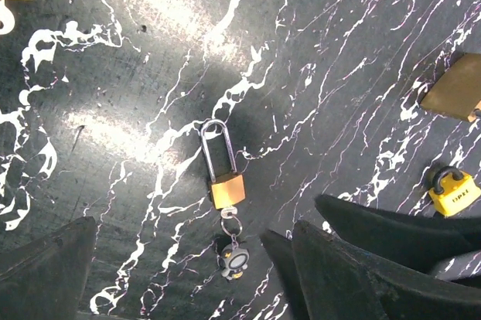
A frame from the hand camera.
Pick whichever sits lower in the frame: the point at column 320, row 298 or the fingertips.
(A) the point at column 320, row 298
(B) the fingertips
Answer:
A
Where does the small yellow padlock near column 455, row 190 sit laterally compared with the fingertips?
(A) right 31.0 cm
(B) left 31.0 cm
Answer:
A
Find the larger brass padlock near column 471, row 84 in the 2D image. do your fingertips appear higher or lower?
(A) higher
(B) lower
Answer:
B
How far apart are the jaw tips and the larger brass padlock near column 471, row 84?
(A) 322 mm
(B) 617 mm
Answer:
A
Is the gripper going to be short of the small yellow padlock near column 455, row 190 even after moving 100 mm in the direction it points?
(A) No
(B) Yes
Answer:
B
